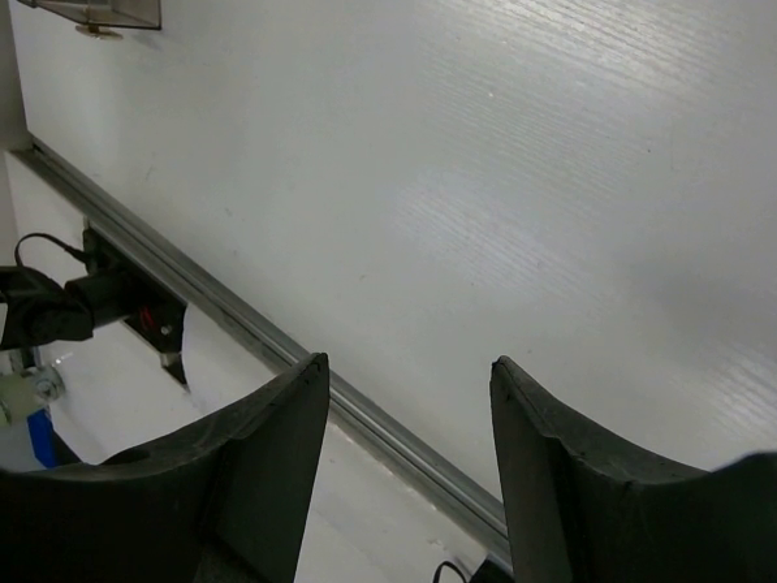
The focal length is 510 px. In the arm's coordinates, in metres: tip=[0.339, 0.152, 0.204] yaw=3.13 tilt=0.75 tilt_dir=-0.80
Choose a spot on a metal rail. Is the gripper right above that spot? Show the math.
Metal rail: pixel (452, 492)
Spot straight below the gripper: (597, 236)
Gap right in the picture ≈ -0.098 m
Gap up in the picture ≈ -0.241 m
Picture right, in the arm's axes = (cos(yaw), sin(yaw)) = (cos(3.13), sin(3.13)) = (-1.000, 0.012)
Picture up, in the arm's axes = (-sin(yaw), cos(yaw)) = (-0.012, -1.000)
Move = gap right × picture right + gap up × picture up = -0.098 × (-1.000, 0.012) + (-0.241) × (-0.012, -1.000) = (0.101, 0.240) m
Goal = tip + move = (0.339, 0.152) + (0.101, 0.240) = (0.440, 0.392) m
Distance to move = √(0.101² + 0.240²) = 0.260 m
Lined up (within 0.02 m)? 0.260 ≥ 0.02, so no
